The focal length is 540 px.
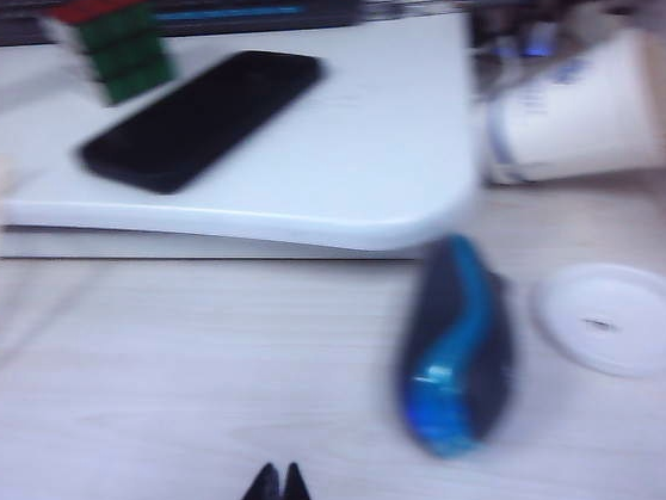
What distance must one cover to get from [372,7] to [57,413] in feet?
1.217

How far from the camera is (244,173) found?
0.297 metres

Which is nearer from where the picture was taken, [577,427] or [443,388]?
[443,388]

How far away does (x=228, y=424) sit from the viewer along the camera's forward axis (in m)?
0.248

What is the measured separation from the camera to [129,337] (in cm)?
29.8

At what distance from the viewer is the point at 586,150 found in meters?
0.295

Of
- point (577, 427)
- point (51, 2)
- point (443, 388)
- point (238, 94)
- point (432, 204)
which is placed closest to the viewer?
point (443, 388)

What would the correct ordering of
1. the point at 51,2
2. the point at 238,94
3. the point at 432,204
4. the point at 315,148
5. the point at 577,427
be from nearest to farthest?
the point at 577,427 → the point at 432,204 → the point at 315,148 → the point at 238,94 → the point at 51,2

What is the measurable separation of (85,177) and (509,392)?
0.256 m

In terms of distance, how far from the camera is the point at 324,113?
336 mm

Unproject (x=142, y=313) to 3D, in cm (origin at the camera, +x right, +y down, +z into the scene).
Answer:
(-10.9, 3.6, 31.1)

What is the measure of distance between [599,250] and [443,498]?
169mm

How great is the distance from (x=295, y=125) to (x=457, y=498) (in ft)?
0.726

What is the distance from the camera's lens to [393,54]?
0.392 metres

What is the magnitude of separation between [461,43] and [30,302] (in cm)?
33.5

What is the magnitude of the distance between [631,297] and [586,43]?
31.4 centimetres

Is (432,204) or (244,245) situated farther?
(244,245)

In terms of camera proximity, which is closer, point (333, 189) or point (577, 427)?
point (577, 427)

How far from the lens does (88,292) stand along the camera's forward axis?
1.084 feet

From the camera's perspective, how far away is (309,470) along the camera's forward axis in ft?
0.741

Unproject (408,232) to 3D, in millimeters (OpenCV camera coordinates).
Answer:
(35, -8, 251)

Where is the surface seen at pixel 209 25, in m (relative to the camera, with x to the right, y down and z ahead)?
(-0.105, -0.192, 0.468)

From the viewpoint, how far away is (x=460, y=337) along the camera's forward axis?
0.197m
